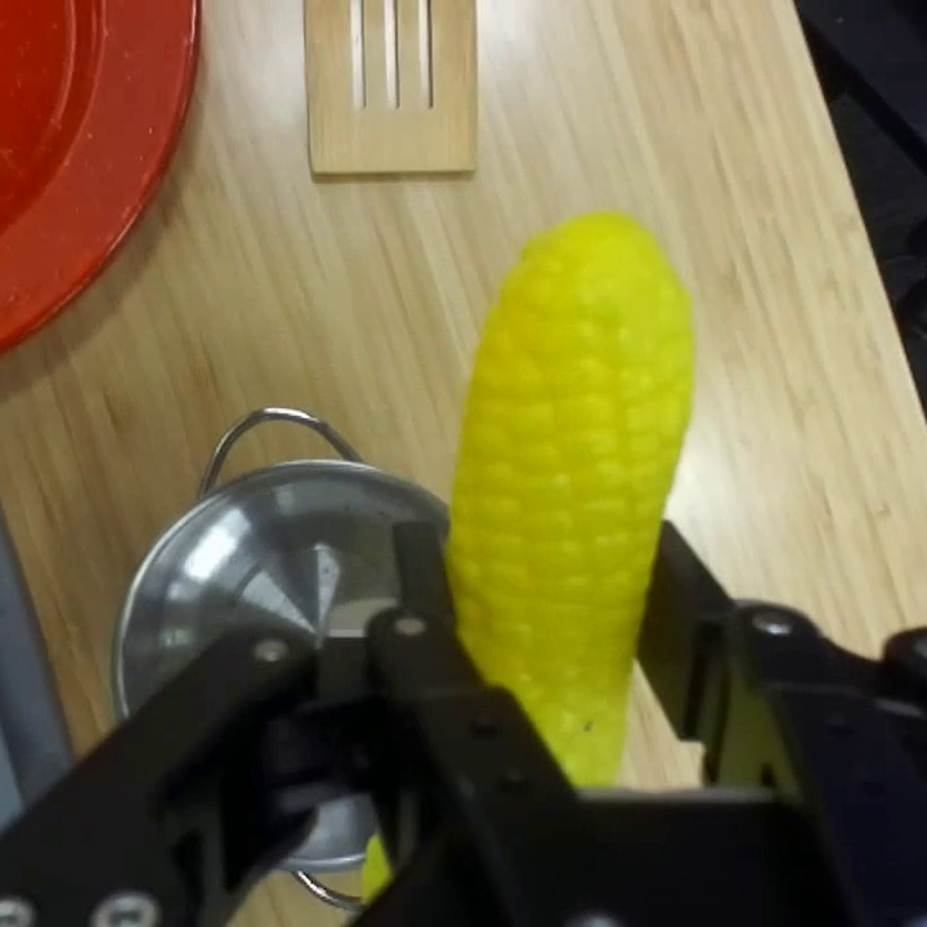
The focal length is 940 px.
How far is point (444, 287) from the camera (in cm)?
32.7
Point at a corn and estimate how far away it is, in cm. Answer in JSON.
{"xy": [571, 475], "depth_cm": 14.0}
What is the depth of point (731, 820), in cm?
9.3
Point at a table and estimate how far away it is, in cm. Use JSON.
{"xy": [269, 296], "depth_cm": 32.5}
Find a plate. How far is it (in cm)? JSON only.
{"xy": [63, 207], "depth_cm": 30.8}
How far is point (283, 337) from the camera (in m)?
0.325
